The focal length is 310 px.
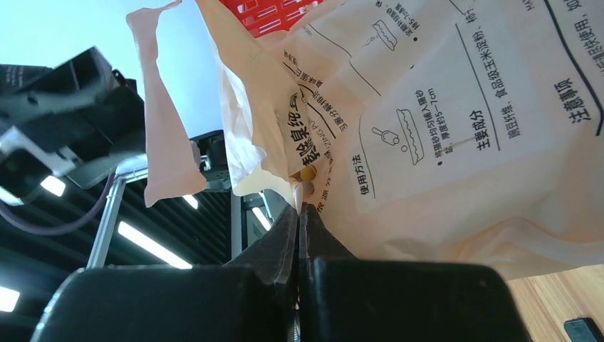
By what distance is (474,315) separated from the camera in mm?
30

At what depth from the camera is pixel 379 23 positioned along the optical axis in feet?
0.545

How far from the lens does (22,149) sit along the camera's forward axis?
295 millimetres

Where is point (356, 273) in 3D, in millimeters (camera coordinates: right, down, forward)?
(6, 11, 33)

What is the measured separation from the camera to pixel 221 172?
68.5 cm

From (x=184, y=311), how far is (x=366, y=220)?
12.4 cm

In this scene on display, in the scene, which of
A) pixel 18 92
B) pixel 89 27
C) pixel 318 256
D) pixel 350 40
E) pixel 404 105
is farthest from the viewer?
pixel 89 27

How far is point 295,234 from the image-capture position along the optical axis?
98mm

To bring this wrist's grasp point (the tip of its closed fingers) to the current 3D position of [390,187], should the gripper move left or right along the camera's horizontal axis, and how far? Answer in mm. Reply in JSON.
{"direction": "right", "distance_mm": 50}

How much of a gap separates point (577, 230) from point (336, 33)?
5.80 inches

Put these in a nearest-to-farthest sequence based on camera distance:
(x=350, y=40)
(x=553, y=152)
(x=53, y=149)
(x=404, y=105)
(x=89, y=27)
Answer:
(x=553, y=152)
(x=404, y=105)
(x=350, y=40)
(x=53, y=149)
(x=89, y=27)

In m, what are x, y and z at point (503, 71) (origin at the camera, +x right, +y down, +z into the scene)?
(0.089, -0.042, 0.131)

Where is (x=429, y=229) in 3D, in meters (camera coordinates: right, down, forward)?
(0.061, 0.028, 0.142)

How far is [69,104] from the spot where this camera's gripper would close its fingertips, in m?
0.229

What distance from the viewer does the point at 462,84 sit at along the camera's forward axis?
5.47 inches

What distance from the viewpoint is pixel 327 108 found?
0.164 m

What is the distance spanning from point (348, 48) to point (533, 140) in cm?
10.1

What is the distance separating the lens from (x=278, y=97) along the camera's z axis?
152 mm

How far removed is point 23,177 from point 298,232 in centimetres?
33.3

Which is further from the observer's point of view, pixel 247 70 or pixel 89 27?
pixel 89 27

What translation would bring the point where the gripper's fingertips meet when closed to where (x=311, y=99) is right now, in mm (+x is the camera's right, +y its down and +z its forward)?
(13, -56, 16)

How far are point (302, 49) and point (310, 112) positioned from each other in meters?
0.040

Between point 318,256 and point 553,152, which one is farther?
point 553,152

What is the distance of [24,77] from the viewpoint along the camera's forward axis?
304 millimetres

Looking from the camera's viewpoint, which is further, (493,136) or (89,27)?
(89,27)

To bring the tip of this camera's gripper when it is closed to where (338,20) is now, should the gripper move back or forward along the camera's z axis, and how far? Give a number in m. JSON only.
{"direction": "forward", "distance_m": 0.025}

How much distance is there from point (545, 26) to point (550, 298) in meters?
0.259
